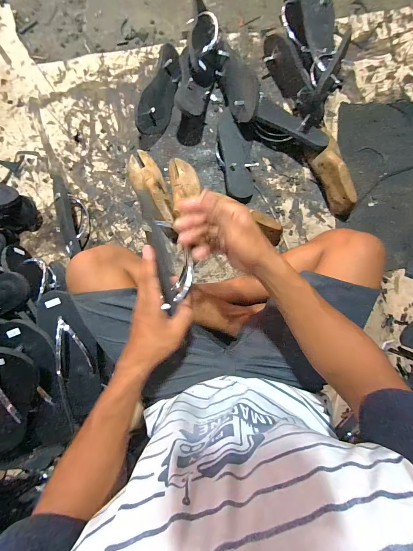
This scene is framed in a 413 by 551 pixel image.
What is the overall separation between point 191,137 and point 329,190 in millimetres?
383

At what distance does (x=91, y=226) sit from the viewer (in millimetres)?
678

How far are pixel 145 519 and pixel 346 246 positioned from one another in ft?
1.48

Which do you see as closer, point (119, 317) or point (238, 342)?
point (119, 317)

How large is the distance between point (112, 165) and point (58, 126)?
0.18 meters

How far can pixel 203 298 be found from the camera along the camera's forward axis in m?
0.54

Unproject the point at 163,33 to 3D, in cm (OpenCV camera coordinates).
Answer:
(-11.4, -65.4, 66.8)

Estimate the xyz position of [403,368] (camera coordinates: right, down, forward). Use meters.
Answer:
(0.505, 0.238, 0.638)

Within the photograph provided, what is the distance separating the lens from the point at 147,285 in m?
0.37

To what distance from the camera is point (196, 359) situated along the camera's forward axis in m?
0.48

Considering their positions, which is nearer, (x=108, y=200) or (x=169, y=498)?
(x=169, y=498)

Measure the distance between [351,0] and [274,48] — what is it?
268mm

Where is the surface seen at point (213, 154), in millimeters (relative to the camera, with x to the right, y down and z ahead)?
(20, -319, 657)

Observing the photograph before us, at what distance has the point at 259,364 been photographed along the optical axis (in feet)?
1.58

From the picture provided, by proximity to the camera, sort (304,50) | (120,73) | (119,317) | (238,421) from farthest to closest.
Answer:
(120,73)
(304,50)
(119,317)
(238,421)

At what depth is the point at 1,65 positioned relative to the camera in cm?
69.1

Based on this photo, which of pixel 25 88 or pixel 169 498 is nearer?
pixel 169 498

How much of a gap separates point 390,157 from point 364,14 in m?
0.39

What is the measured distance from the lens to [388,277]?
641 mm

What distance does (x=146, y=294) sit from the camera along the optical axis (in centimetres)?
36.9

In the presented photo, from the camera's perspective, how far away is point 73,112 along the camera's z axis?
68.6 centimetres

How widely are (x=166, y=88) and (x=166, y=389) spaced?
71.0 cm

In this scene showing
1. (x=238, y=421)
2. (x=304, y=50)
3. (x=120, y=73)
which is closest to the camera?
(x=238, y=421)
